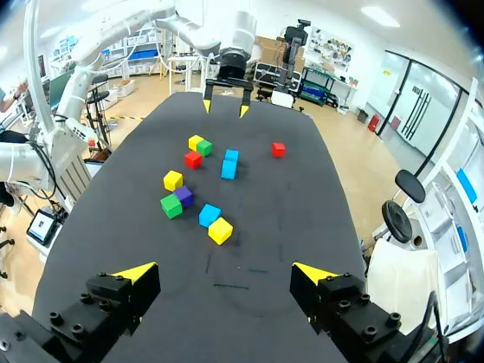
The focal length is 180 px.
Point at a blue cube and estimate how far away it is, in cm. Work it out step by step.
Position in the image: (209, 214)
Opposite edges: (203, 226), (214, 207)
Size in the image = √((214 − 203)² + (226 − 207)²) = 22 px
Physical size ≈ 4.0 cm
Distance = focal length × physical size / size in the image = 180 × 4.0 / 22 = 32.7 cm
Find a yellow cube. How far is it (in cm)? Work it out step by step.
Position in the image: (221, 230)
Opposite edges: (212, 238), (228, 223)
Size in the image = √((228 − 212)² + (238 − 223)²) = 22 px
Physical size ≈ 3.8 cm
Distance = focal length × physical size / size in the image = 180 × 3.8 / 22 = 31.1 cm
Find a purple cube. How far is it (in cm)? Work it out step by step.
Position in the image: (183, 192)
Opposite edges: (179, 187), (190, 205)
Size in the image = √((190 − 179)² + (205 − 187)²) = 21 px
Physical size ≈ 4.3 cm
Distance = focal length × physical size / size in the image = 180 × 4.3 / 21 = 36.9 cm
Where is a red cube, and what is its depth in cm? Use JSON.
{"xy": [194, 159], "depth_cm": 41.0}
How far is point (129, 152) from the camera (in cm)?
44.3
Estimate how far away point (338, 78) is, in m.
3.071
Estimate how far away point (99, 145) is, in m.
1.428
